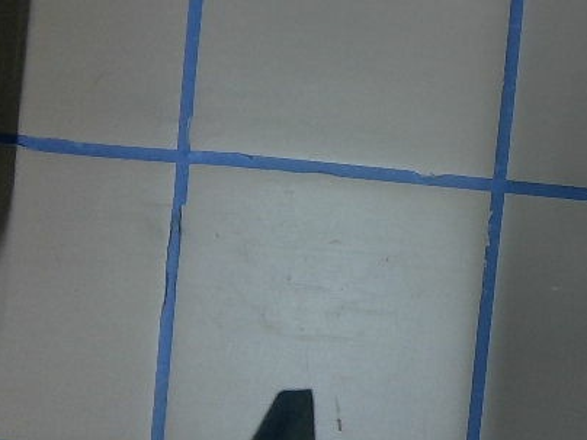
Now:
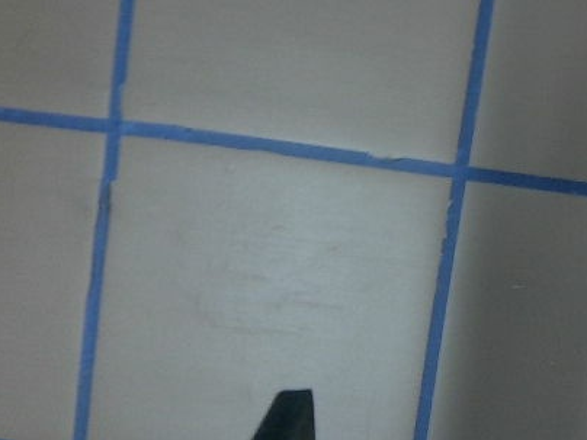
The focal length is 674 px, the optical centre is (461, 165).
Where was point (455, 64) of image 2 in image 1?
[490, 88]
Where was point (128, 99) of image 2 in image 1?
[195, 131]
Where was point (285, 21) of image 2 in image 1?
[337, 55]
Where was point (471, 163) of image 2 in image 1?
[508, 177]
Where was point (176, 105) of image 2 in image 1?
[240, 135]
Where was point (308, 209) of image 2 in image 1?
[362, 225]
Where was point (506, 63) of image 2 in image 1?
[536, 85]
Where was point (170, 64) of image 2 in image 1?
[235, 98]
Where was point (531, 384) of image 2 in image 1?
[571, 379]
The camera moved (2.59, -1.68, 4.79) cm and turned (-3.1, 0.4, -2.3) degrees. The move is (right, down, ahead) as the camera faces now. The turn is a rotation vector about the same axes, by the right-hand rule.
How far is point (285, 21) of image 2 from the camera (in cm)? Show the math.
Same point in image 1: (337, 55)
Lens distortion: small
Corrected for the turn = (337, 55) rotated by (3.1, -0.4, 2.3) degrees = (336, 12)
Disparity in x = 336 − 285 = 51 px
Pixels from centre = 336 − 461 = -125 px
Depth = (focal length × move right − pixels from centre × move ahead) ÷ disparity = (674 × 2.59 − (-125) × 4.79) ÷ 51 = (1745.66 − (-598.75)) ÷ 51 = 2344.41 ÷ 51 = 46.0 cm
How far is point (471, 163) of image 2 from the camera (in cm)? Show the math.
Same point in image 1: (508, 177)
Lens distortion: small
Corrected for the turn = (508, 177) rotated by (3.1, -0.4, 2.3) degrees = (504, 142)
Disparity in x = 504 − 471 = 33 px
Pixels from centre = 504 − 461 = 43 px
Depth = (focal length × move right − pixels from centre × move ahead) ÷ disparity = (674 × 2.59 − 43 × 4.79) ÷ 33 = (1745.66 − 205.97) ÷ 33 = 1539.69 ÷ 33 = 46.7 cm
